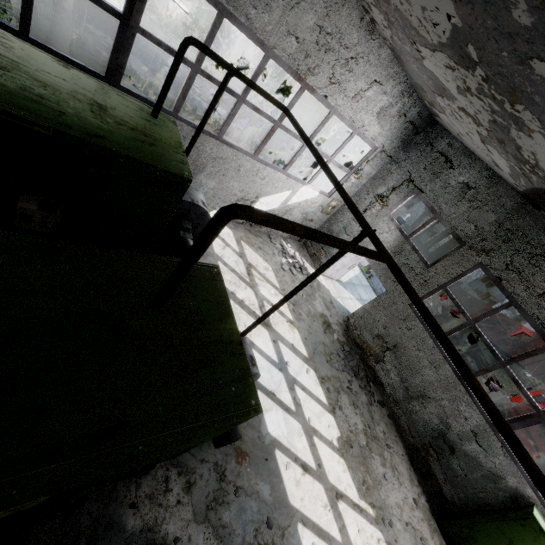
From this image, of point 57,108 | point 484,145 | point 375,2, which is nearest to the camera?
point 57,108

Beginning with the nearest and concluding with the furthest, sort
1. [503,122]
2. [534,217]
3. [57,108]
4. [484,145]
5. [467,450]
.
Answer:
[57,108]
[503,122]
[484,145]
[534,217]
[467,450]

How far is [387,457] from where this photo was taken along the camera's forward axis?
8270 millimetres

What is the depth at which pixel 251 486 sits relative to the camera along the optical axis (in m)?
5.41

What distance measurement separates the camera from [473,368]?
13.8 metres

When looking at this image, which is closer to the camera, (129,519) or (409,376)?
(129,519)

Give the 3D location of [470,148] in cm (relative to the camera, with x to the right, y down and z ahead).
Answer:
(620, -389, 860)

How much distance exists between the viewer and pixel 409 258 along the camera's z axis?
31.9 ft

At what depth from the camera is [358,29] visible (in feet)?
21.5

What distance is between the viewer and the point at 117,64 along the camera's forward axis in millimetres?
5609

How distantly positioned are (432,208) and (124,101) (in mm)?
9321

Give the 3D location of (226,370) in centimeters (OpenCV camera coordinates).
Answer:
(-50, 108, 305)

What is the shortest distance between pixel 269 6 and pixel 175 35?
21.2 metres

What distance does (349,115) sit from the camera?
8422mm

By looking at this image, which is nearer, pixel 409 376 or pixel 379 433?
pixel 379 433

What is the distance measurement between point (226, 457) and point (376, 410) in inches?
233

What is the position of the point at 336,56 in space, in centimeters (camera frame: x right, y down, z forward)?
(160, -543, 688)

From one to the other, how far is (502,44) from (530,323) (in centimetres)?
728

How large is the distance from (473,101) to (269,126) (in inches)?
805

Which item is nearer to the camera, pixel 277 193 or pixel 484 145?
pixel 484 145

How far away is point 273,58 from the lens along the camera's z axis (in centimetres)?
649

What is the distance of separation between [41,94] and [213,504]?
22.8 ft

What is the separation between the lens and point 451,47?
13.3ft
